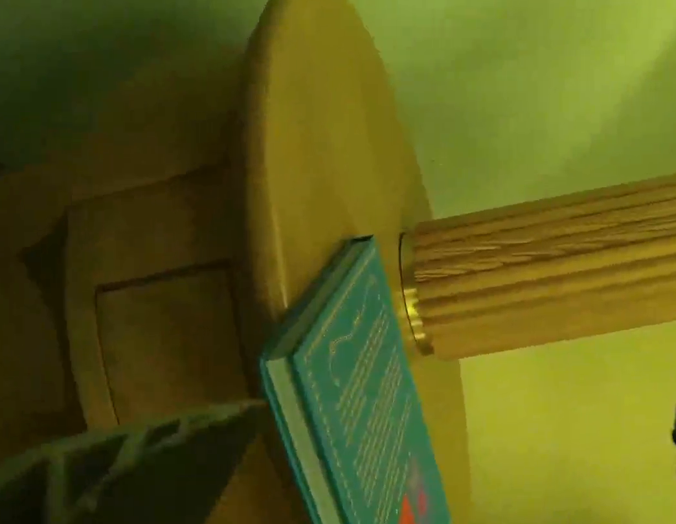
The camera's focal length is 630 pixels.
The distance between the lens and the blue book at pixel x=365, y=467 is 11 inches.
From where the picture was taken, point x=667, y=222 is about 17 inches away.
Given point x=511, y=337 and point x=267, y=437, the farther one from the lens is point x=511, y=337.
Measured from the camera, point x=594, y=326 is 18 inches away.
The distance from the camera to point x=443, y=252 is 19 inches.
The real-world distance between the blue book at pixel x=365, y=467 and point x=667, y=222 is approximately 12 inches.
